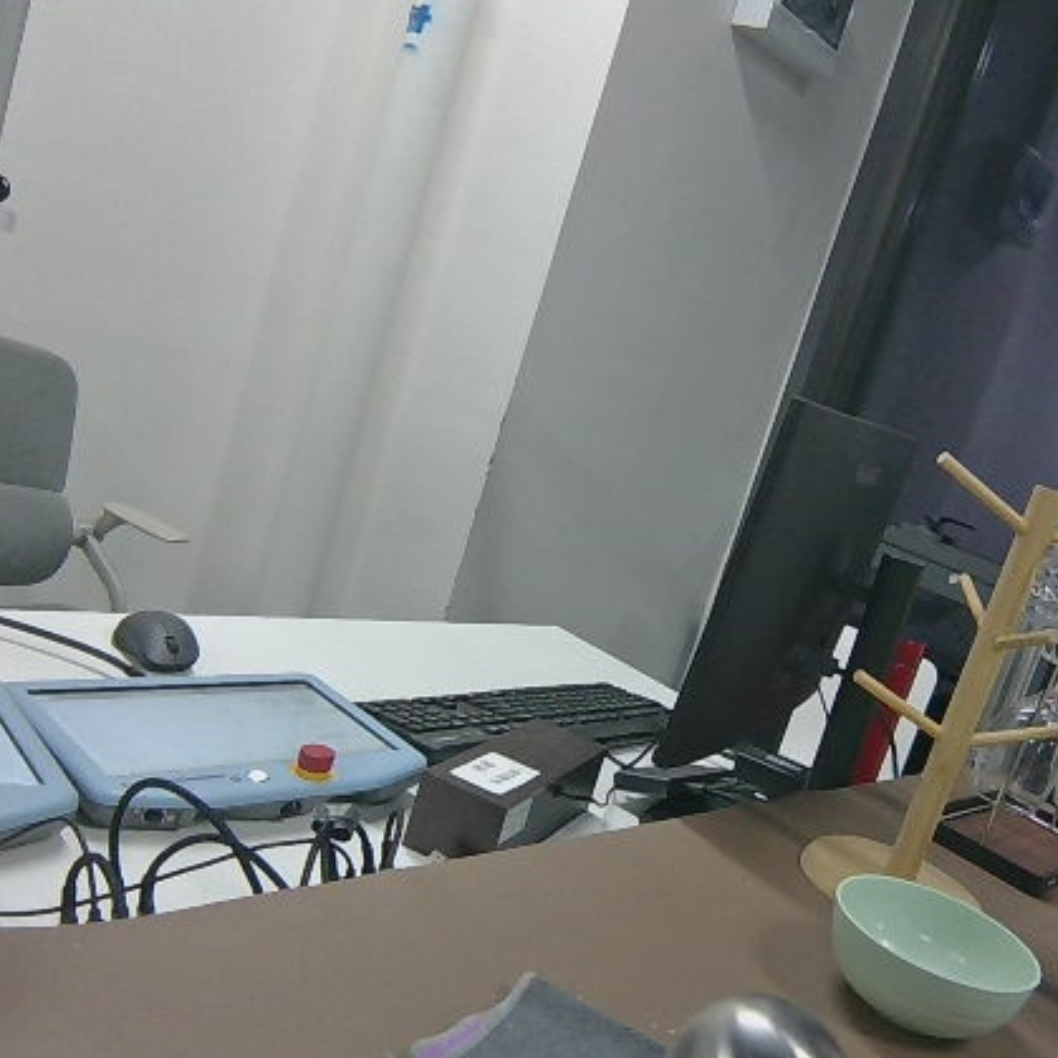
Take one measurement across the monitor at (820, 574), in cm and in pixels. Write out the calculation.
Actual size ≈ 33.1 cm
Edge pixels: (757, 742), (877, 426)
Apparent size = √((877 - 757)² + (742 - 426)²) = 338 px
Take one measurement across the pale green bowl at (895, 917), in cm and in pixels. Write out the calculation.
Actual size ≈ 11.9 cm
Edge pixels: (834, 915), (1019, 1007)
Apparent size = √((1019 - 834)² + (1007 - 915)²) = 207 px
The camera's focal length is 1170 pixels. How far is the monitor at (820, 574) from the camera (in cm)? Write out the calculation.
Depth = focal length · actual size / apparent size = 1170 · 33.1 / 338 = 114.6 cm
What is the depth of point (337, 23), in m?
2.562
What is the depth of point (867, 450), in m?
1.126
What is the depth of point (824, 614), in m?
1.215
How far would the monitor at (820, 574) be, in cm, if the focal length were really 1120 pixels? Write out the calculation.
Depth = focal length · actual size / apparent size = 1120 · 33.1 / 338 = 109.7 cm
